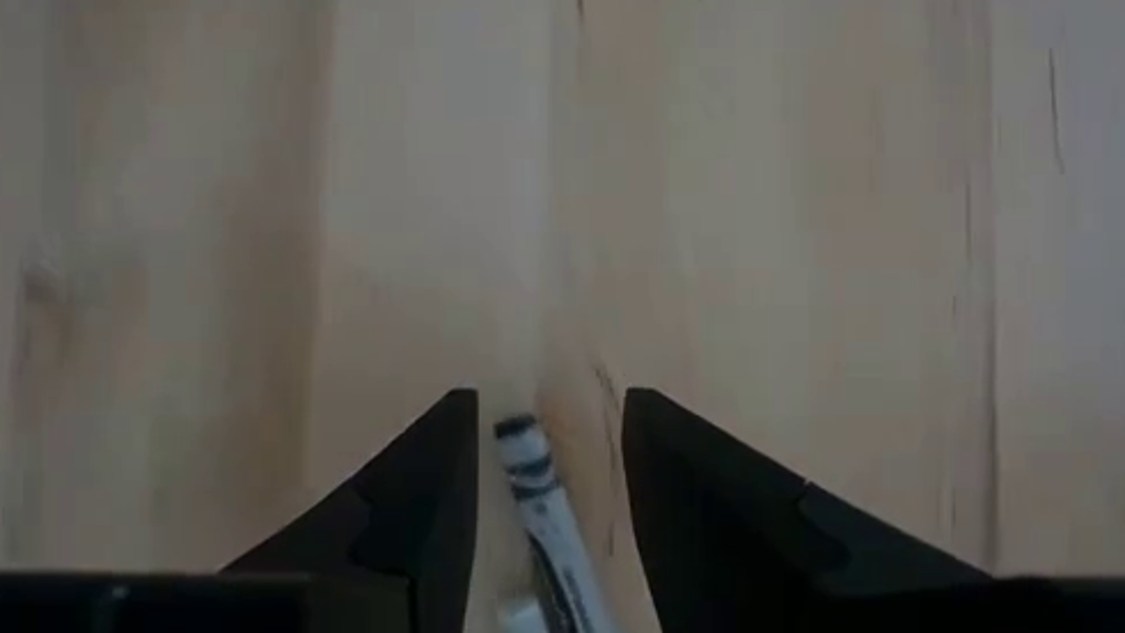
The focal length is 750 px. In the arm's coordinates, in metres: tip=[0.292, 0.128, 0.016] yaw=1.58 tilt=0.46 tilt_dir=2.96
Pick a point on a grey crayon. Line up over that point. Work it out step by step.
Grey crayon: pixel (537, 533)
Going straight down, the gripper lands at: (529, 397)
Gap right in the picture: about 0.001 m
Gap up in the picture: about -0.023 m
Picture right, in the arm's axes = (cos(yaw), sin(yaw)) = (cos(1.58), sin(1.58)) = (-0.009, 1.000)
Picture up, in the arm's axes = (-sin(yaw), cos(yaw)) = (-1.000, -0.009)
Move = gap right * picture right + gap up * picture up = 0.001 * (-0.009, 1.000) + (-0.023) * (-1.000, -0.009) = (0.023, 0.001) m
Target = tip + move = (0.292, 0.128) + (0.023, 0.001) = (0.315, 0.129) m
Distance to move = sqrt(0.023^2 + 0.001^2) = 0.023 m
Lined up before the move (within 0.02 m)? 0.023 >= 0.02, so no
